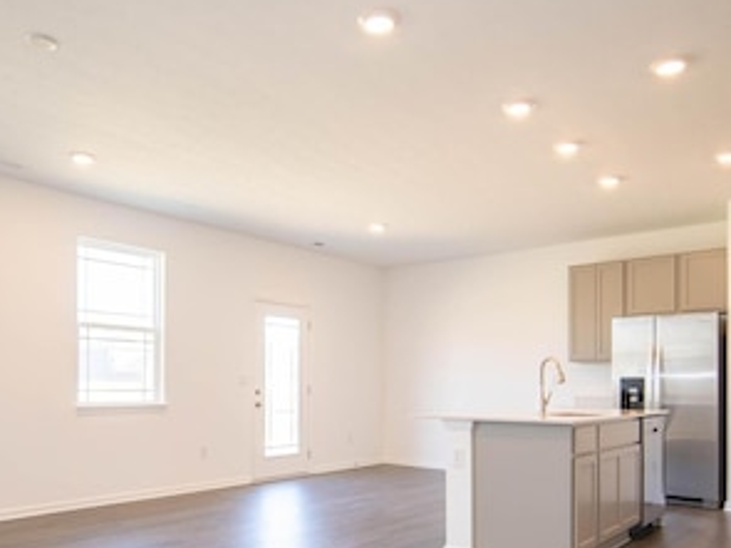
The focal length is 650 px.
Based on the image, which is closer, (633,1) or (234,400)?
(633,1)

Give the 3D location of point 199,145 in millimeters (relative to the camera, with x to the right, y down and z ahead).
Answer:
(-1201, -872, 4781)

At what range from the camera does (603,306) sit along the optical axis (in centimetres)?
734

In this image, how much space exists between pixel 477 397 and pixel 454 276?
1667 mm

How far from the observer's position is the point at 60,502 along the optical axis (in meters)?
5.39

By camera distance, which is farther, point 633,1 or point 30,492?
point 30,492

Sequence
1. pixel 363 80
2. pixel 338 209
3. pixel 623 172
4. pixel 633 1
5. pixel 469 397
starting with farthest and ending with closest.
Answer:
pixel 469 397 > pixel 338 209 > pixel 623 172 > pixel 363 80 > pixel 633 1

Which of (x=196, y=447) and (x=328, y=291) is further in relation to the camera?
(x=328, y=291)

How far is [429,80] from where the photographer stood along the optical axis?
3875 millimetres

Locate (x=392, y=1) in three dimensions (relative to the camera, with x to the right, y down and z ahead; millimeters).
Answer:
(107, -1170, 3135)

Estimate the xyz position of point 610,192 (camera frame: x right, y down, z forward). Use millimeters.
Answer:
(2131, -651, 5996)

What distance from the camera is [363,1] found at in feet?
10.3

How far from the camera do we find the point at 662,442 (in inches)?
209

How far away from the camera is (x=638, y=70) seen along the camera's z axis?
12.6 feet

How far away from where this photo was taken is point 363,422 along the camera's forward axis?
29.1 ft

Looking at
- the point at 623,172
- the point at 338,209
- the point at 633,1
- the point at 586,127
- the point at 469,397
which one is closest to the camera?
the point at 633,1

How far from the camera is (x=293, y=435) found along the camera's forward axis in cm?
789

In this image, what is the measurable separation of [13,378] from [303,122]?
3274 millimetres

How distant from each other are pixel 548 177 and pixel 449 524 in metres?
2.99

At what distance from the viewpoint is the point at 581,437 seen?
3.87m

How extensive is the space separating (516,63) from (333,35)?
1.00 meters

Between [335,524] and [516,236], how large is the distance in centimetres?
410

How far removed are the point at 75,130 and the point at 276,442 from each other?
4.45 meters
